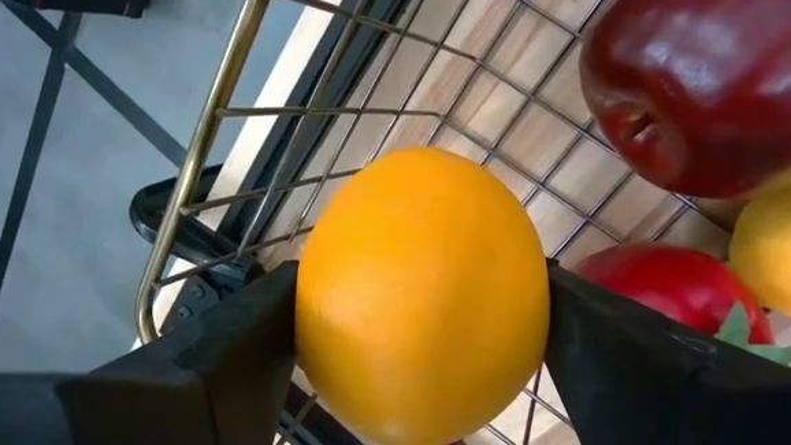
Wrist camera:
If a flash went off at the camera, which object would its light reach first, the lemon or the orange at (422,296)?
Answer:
The orange.
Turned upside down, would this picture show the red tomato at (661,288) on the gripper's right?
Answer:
No.
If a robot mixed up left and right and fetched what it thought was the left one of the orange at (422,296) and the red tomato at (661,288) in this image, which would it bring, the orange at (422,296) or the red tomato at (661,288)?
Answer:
The red tomato.
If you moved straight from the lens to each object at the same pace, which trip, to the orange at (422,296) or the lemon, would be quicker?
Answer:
The orange.
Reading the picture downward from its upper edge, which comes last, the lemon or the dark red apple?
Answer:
The lemon.
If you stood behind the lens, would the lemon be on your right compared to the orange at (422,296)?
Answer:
Yes.
